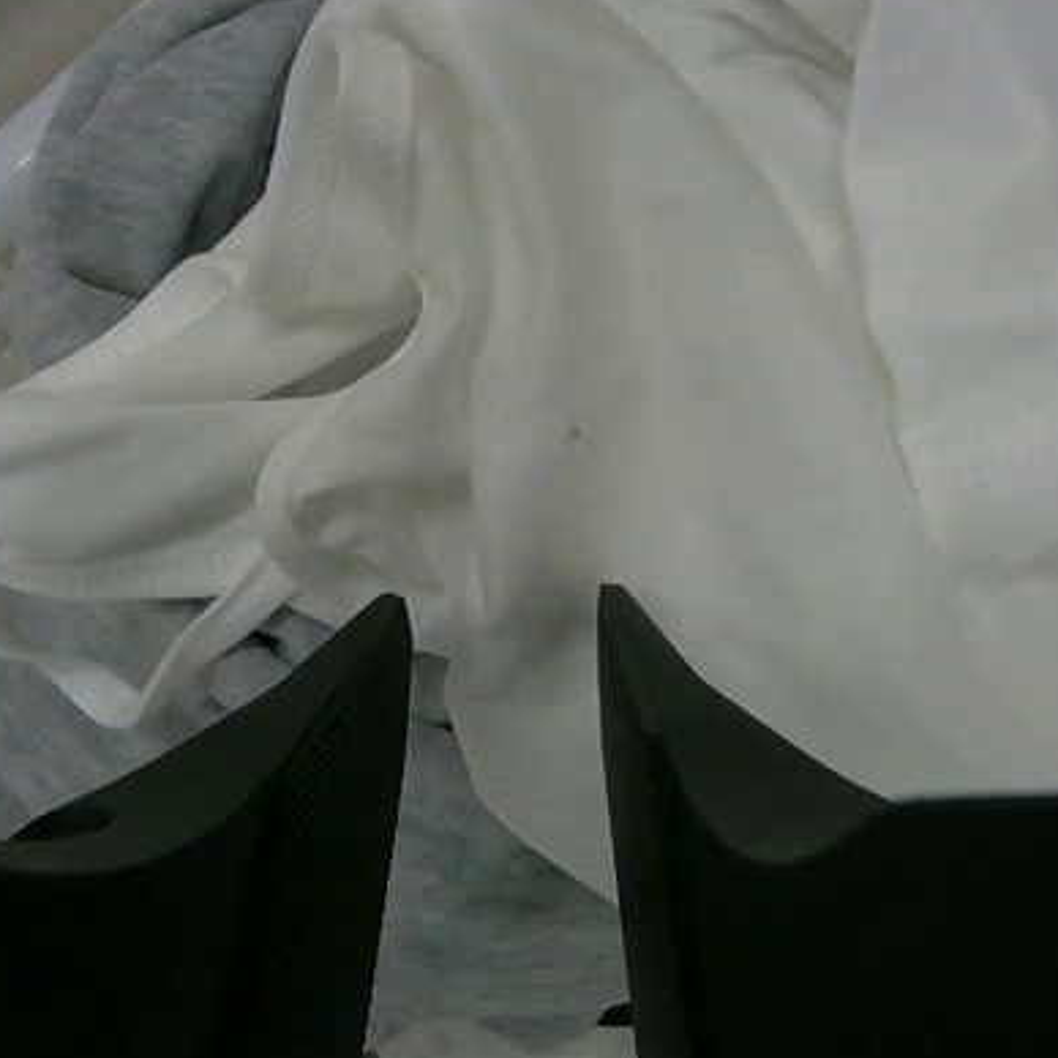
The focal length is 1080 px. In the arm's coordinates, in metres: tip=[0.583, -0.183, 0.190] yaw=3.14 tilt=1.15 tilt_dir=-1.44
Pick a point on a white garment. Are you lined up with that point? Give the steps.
White garment: pixel (843, 274)
Spot straight below the gripper: (500, 615)
Gap right in the image ≈ 0.050 m
Gap up in the image ≈ 0.043 m
Image right, in the arm's axes = (cos(yaw), sin(yaw)) = (cos(3.14), sin(3.14)) = (-1.000, 0.002)
Image up, in the arm's axes = (-sin(yaw), cos(yaw)) = (-0.002, -1.000)
Move = gap right × image right + gap up × image up = 0.050 × (-1.000, 0.002) + 0.043 × (-0.002, -1.000) = (-0.050, -0.043) m
New position = tip + move = (0.583, -0.183) + (-0.050, -0.043) = (0.533, -0.226) m
Distance to move = √((-0.050)² + (-0.043)²) = 0.066 m
Lined up (within 0.02 m)? 0.066 ≥ 0.02, so no
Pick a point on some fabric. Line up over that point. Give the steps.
Fabric: pixel (154, 159)
Spot straight below the gripper: (500, 615)
Gap right in the image ≈ -0.051 m
Gap up in the image ≈ 0.072 m
Image right, in the arm's axes = (cos(yaw), sin(yaw)) = (cos(3.14), sin(3.14)) = (-1.000, 0.002)
Image up, in the arm's axes = (-sin(yaw), cos(yaw)) = (-0.002, -1.000)
Move = gap right × image right + gap up × image up = -0.051 × (-1.000, 0.002) + 0.072 × (-0.002, -1.000) = (0.051, -0.072) m
New position = tip + move = (0.583, -0.183) + (0.051, -0.072) = (0.634, -0.255) m
Distance to move = √(0.051² + (-0.072)²) = 0.088 m
Lined up to begin with (within 0.02 m)? 0.088 ≥ 0.02, so no
